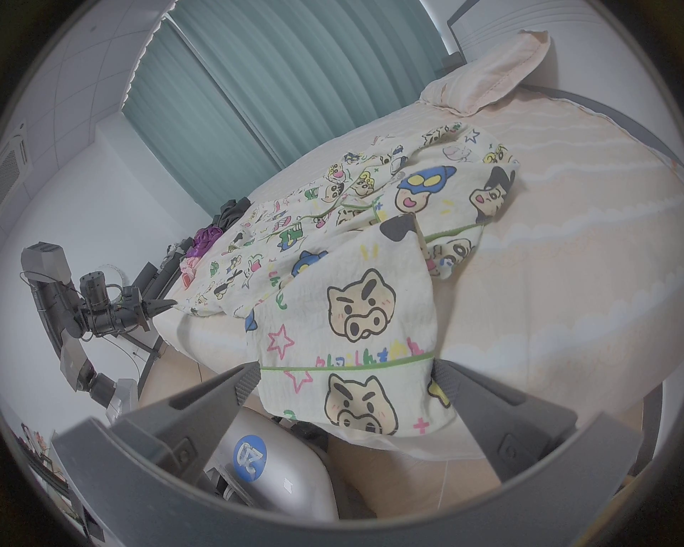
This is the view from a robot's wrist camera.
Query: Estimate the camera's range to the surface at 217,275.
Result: 37 centimetres from the camera.
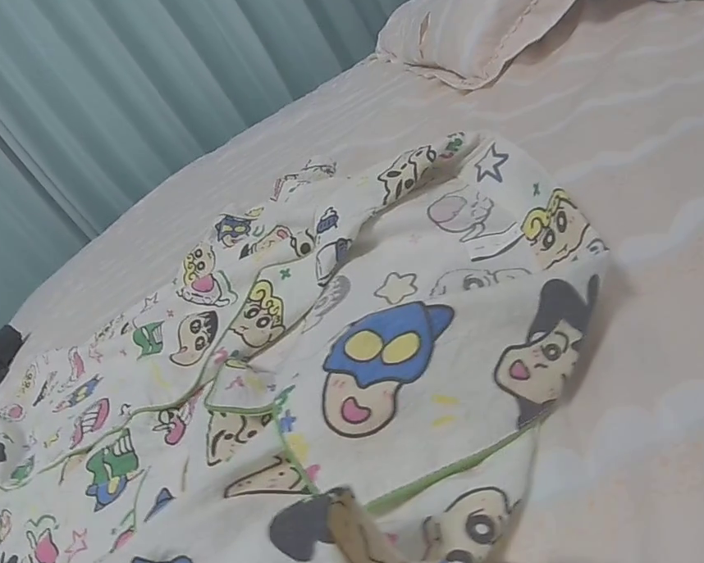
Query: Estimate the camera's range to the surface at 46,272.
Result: 173 centimetres from the camera.
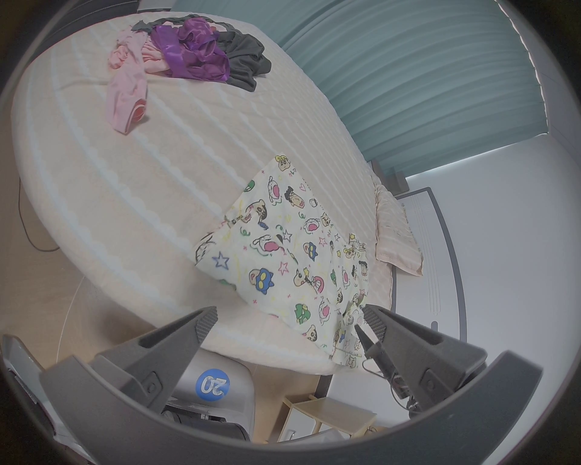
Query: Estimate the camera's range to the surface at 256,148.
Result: 33 centimetres from the camera.
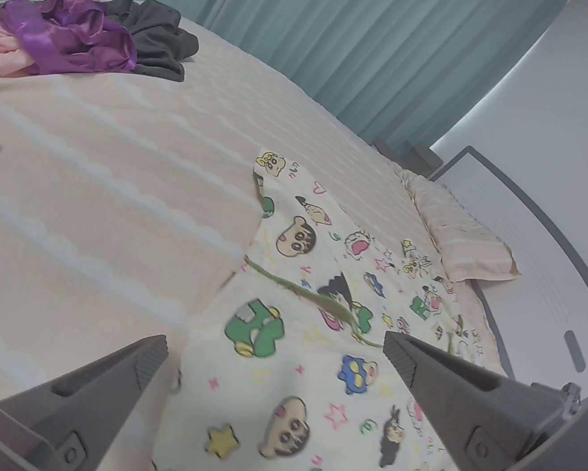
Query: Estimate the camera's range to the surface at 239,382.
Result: 14 centimetres from the camera.
